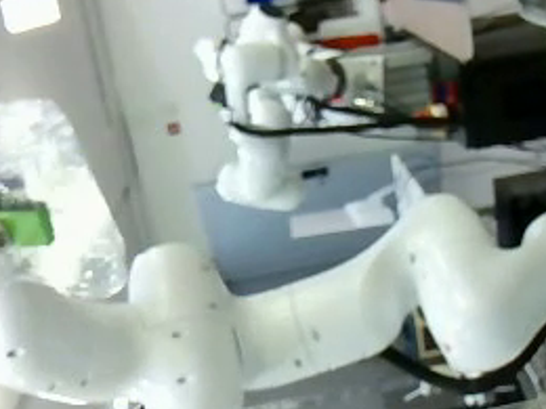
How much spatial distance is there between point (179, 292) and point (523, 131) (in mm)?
1384

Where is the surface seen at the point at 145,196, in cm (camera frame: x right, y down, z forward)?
(-103.3, -7.0, 619.2)

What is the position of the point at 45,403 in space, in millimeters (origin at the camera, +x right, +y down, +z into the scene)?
(-1071, 922, 3406)

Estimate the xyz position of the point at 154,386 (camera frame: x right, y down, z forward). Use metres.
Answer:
(-0.119, 0.181, 0.746)

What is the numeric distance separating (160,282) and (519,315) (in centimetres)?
38.4

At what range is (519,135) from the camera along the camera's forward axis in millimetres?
1913

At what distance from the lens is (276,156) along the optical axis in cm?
185.2

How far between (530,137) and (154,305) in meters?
1.42

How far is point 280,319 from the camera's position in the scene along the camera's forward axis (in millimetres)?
806

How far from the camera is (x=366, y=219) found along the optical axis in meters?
3.00

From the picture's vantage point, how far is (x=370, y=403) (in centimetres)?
441.5

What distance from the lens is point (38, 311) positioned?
0.66 m

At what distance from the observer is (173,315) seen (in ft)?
2.48

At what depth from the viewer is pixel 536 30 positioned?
201.4 centimetres

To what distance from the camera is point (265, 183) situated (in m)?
1.88
